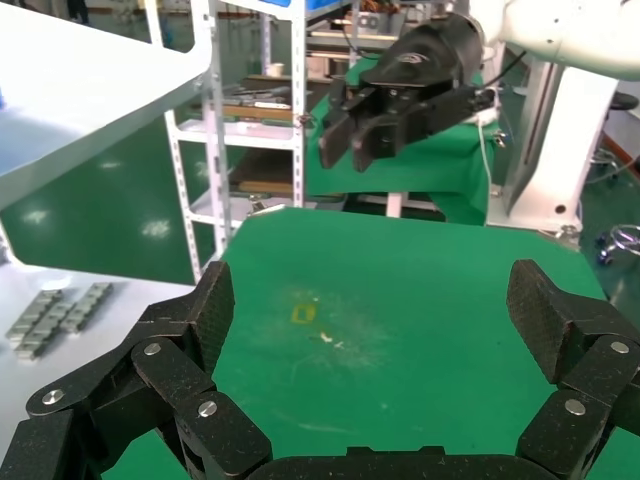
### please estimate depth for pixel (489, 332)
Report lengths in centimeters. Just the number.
53.1

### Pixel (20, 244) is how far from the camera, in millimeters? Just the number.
2016

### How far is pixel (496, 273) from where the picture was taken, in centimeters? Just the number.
63.3

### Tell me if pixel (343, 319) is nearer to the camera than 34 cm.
no

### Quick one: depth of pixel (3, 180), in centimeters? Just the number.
33.2

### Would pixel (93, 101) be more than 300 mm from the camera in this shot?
yes

